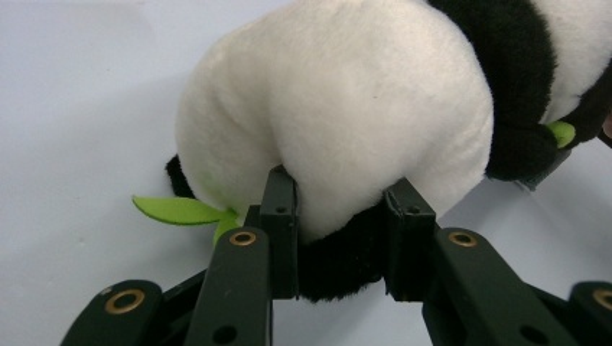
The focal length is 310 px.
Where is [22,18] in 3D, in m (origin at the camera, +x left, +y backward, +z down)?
(0.169, -0.186, -0.092)

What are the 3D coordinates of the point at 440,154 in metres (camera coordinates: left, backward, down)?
(-0.041, -0.095, -0.006)

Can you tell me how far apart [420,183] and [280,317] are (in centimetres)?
9.5

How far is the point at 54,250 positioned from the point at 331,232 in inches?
4.68

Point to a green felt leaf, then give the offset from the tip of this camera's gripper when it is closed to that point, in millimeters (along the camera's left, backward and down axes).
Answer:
[176, 211], offset (63, -16, 8)

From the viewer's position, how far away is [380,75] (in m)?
0.092

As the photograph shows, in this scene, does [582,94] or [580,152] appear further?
[580,152]

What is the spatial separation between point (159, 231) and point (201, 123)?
0.222ft

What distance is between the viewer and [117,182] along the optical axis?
154 millimetres

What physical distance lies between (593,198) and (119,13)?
468 mm

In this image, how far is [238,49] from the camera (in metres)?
0.095

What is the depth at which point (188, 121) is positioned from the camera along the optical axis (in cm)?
11.6

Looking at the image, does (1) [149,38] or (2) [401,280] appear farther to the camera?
(1) [149,38]

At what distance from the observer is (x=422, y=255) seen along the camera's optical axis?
0.256 feet

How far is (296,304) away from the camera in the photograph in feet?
0.508

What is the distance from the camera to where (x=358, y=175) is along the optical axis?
0.086 m

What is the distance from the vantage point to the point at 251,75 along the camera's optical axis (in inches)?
3.64

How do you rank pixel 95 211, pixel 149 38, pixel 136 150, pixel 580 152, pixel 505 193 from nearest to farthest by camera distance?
pixel 95 211 → pixel 136 150 → pixel 149 38 → pixel 505 193 → pixel 580 152
